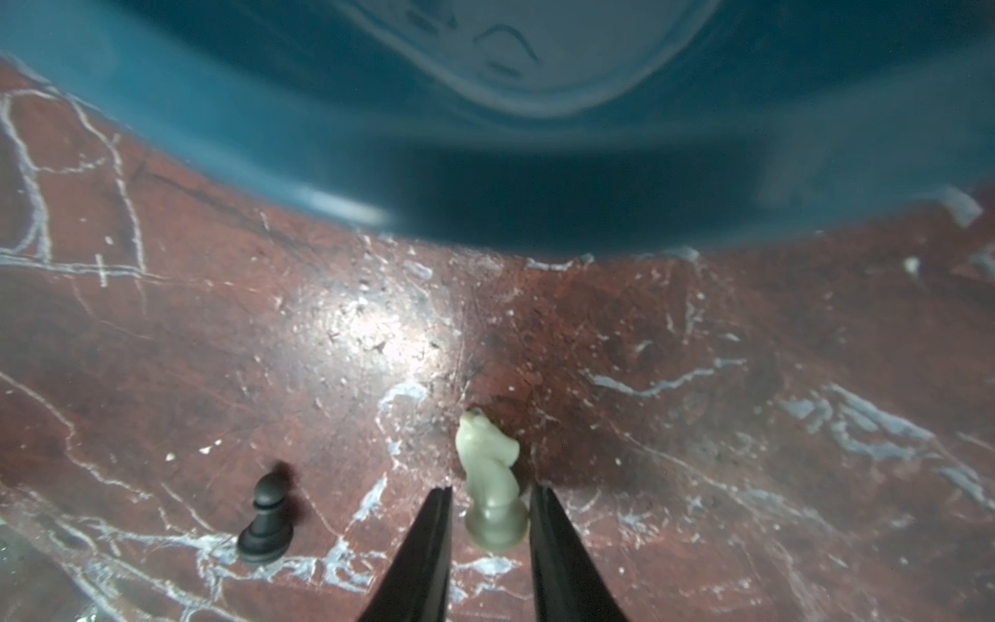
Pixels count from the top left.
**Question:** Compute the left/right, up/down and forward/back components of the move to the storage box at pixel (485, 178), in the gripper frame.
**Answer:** left: 0.1 cm; up: 7.6 cm; forward: 2.2 cm

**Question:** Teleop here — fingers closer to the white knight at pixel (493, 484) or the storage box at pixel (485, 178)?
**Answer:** white knight

